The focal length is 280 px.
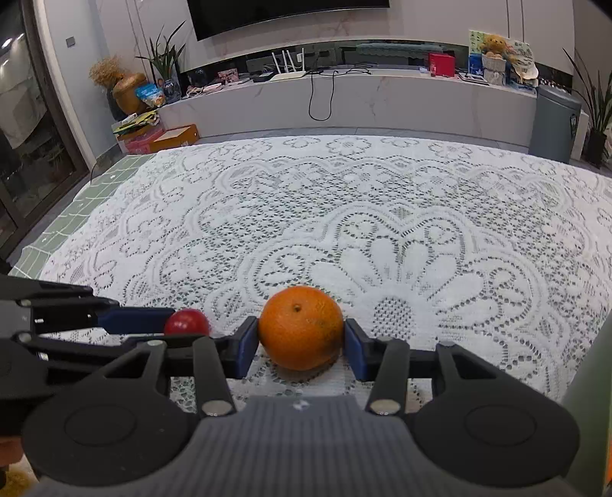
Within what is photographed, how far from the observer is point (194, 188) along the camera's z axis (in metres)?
0.35

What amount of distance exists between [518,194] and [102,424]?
0.36m

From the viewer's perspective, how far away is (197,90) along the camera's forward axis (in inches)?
66.02

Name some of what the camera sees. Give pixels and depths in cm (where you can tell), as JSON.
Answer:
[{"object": "white lace tablecloth", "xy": [344, 214]}, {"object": "grey bin", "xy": [555, 126]}, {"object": "orange", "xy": [301, 328], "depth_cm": 12.8}, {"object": "red fruit", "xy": [187, 322], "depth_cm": 16.6}]

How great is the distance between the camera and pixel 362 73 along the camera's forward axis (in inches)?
50.54

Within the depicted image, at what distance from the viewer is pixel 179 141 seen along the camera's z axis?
166.5 centimetres

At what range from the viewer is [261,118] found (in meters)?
1.59

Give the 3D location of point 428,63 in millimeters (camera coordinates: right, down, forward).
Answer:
(724, -1103, 1237)

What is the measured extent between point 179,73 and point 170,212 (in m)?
2.08

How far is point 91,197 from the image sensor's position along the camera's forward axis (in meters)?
0.44

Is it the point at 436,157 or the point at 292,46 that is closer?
the point at 436,157

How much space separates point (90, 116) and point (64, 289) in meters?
2.77

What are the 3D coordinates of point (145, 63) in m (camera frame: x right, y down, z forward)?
(-1.246, -1.546, 1.640)

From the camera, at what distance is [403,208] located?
0.816 feet

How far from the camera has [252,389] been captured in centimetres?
15.6

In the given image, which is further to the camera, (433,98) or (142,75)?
(142,75)

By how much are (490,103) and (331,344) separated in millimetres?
1593

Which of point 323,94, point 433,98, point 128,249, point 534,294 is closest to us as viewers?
point 534,294
